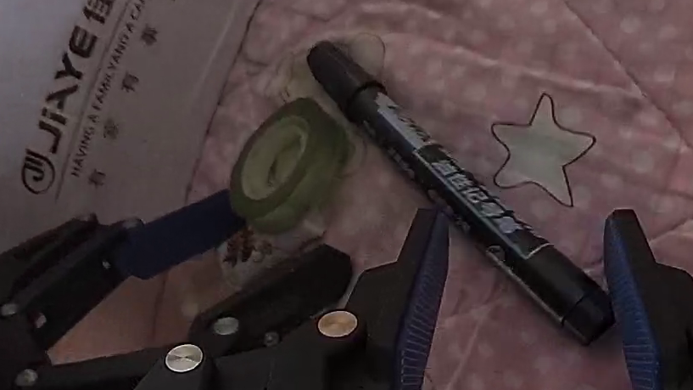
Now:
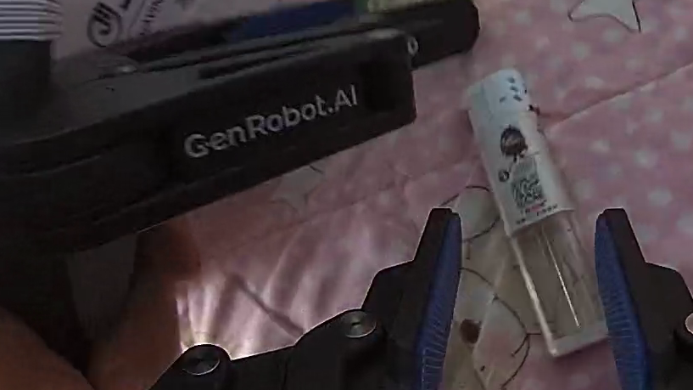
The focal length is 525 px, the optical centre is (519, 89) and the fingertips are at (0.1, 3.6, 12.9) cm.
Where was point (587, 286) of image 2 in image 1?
out of view
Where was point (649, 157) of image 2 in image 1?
[577, 354]
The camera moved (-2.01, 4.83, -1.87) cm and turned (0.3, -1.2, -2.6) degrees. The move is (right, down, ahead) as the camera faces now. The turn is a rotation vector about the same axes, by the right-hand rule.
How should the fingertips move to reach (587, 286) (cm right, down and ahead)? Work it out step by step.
Same point in image 1: out of view, so can't triangulate
Depth ≈ 12.6 cm
Right of the camera ≈ 1.7 cm
Down from the camera ≈ 5.0 cm
Offset = (right, down, depth) − fingertips = (1.7, 5.0, 12.6) − (0.1, 3.6, 12.9) = (1.6, 1.4, -0.3) cm
Would closing now pinch that exact spot? maybe
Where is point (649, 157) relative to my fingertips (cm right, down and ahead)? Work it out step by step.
Same point in image 1: (577, 354)
Lens distortion: too large to triangulate
Depth ≈ 13.4 cm
Right of the camera = (x − centre x) × depth ÷ focal length = (649 − 519) × 13.4 ÷ 525 = 3.3 cm
Down from the camera = (y − centre y) × depth ÷ focal length = (157 − 89) × 13.4 ÷ 525 = 1.7 cm
Offset = (right, down, depth) − fingertips = (3.3, 1.7, 13.4) − (0.1, 3.6, 12.9) = (3.2, -1.9, 0.5) cm
Would closing now pinch that exact spot? maybe
